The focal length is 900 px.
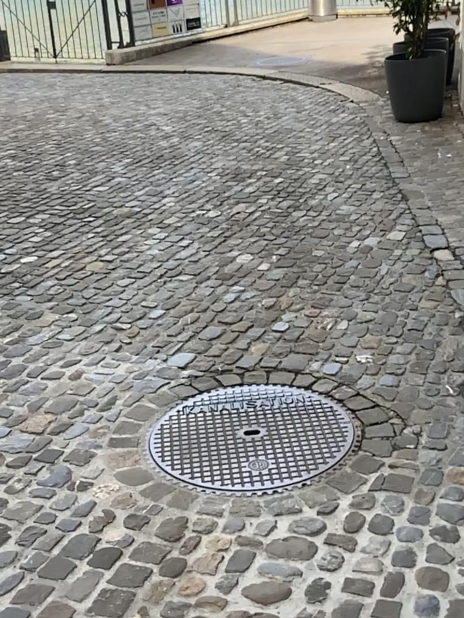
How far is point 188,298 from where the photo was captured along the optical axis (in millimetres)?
4198

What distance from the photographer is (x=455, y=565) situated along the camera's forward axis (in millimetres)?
2314

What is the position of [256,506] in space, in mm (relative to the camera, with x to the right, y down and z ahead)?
(71, 578, 2641)

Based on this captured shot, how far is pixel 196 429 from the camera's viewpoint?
307 centimetres

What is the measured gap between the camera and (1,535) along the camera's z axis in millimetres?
2563

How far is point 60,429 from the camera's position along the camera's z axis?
10.2ft

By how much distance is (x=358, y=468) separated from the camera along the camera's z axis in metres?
2.80

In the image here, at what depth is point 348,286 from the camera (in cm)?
426

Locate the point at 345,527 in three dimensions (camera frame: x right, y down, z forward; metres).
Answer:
(0.32, 0.61, 2.51)

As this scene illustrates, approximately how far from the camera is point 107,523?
2594 millimetres

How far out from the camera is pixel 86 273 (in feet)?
15.1
